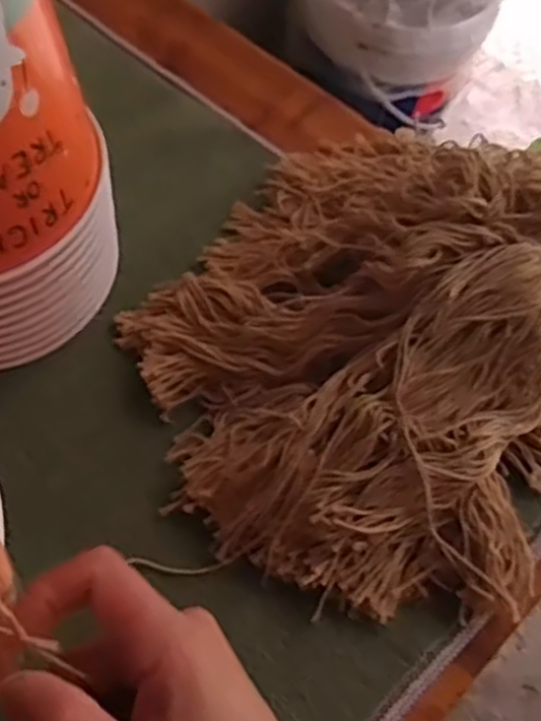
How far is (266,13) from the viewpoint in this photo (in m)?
1.309

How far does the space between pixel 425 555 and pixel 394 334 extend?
4.36 inches

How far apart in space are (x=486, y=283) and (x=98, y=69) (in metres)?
0.328

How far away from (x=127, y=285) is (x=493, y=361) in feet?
0.711

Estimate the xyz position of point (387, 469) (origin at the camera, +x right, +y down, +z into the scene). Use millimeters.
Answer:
(55, 53, 377)

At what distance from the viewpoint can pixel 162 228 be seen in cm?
49.4

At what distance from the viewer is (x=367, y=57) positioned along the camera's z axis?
1.185 m

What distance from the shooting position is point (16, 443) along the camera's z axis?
1.411 ft

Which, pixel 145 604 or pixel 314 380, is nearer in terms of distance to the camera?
pixel 145 604

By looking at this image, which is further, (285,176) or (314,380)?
(285,176)

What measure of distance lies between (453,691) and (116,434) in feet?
0.717

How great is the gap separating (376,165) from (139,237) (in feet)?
0.499

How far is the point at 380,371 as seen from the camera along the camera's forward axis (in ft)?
1.265

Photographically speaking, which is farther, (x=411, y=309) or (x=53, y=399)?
(x=53, y=399)

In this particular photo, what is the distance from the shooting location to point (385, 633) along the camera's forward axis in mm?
380

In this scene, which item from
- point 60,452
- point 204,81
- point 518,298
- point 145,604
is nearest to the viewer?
point 145,604

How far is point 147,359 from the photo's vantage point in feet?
1.422

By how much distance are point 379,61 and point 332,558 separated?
3.181 feet

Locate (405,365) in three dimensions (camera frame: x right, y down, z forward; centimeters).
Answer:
(6.4, 0.3, 38.3)

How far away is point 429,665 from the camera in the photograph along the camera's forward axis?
1.232 ft

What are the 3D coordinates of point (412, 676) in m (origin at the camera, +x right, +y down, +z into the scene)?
(0.068, 0.153, 0.371)

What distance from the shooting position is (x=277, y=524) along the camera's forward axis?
15.05 inches

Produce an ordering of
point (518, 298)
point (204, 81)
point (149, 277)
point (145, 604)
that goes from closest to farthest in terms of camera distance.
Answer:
point (145, 604), point (518, 298), point (149, 277), point (204, 81)
